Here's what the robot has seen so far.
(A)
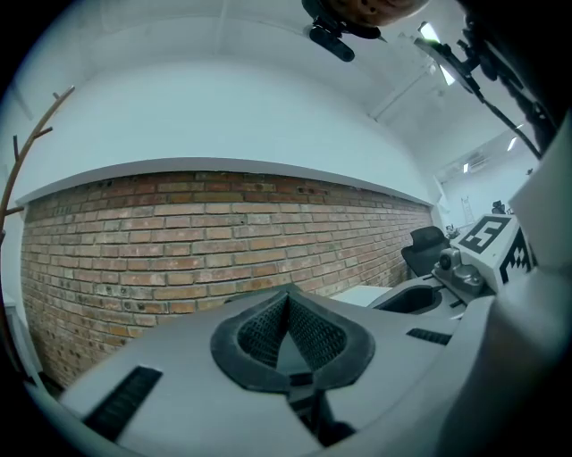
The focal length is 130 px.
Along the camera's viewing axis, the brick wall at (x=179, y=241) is 478mm out.
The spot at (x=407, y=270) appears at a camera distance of 1103mm.
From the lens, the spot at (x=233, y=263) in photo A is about 545mm away.
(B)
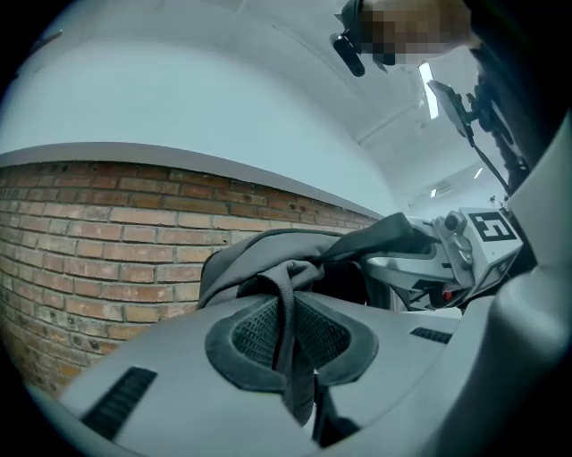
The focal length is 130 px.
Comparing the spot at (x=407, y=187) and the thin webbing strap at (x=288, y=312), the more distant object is the spot at (x=407, y=187).
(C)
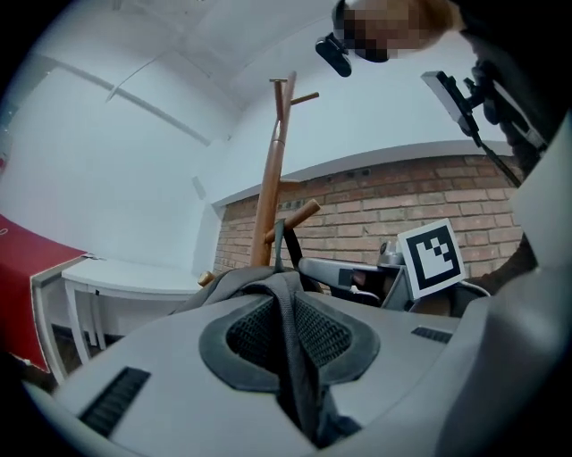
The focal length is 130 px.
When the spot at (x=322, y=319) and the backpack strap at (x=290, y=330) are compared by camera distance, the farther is the backpack strap at (x=290, y=330).
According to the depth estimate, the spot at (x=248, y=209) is 1030mm from the camera.
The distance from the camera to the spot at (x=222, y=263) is 1071mm.
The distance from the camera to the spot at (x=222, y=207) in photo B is 487mm.
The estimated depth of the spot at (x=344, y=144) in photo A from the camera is 906mm.
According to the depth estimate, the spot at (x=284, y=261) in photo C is 720mm from the camera.
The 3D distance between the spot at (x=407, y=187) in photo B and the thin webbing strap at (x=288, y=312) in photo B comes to 4330mm.
